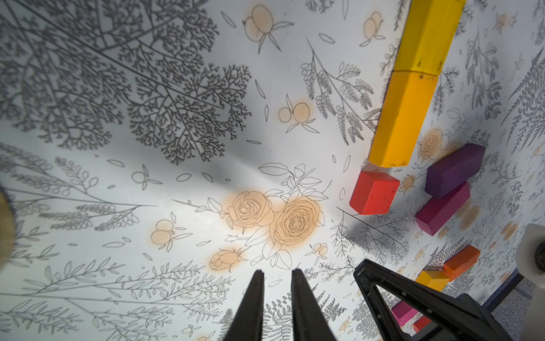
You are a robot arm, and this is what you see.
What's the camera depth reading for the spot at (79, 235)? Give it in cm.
About 9.5 centimetres.

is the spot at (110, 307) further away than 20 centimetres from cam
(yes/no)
no

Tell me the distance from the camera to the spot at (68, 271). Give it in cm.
9.9 centimetres from the camera.

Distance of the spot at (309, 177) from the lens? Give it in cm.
Maybe 13.6 centimetres.

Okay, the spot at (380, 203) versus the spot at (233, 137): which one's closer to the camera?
That's the spot at (233, 137).

